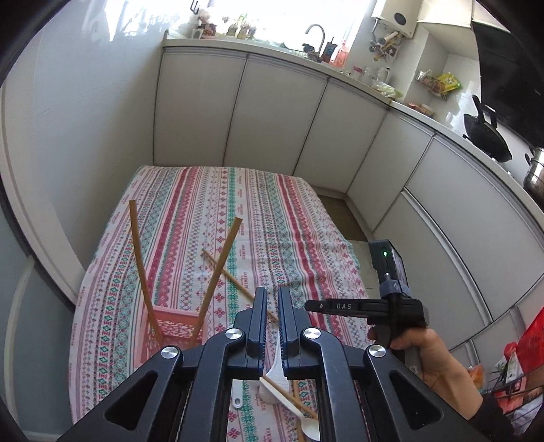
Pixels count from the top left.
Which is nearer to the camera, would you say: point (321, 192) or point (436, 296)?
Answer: point (436, 296)
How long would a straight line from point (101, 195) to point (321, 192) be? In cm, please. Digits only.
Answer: 120
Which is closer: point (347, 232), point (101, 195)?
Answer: point (101, 195)
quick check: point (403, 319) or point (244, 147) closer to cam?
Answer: point (403, 319)
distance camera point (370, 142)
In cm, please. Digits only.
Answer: 105
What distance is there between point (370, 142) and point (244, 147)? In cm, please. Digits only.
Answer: 73
